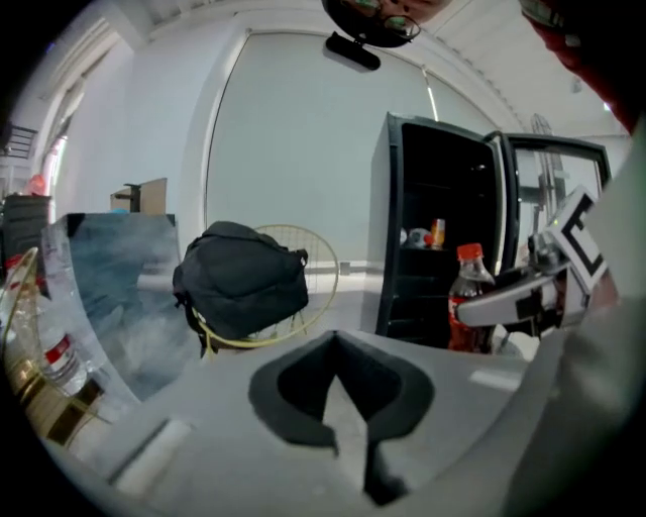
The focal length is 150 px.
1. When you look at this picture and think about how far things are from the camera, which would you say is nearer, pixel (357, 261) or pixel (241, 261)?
Pixel (241, 261).
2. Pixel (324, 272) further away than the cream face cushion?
There isn't a cream face cushion in this view.
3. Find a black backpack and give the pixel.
(242, 279)
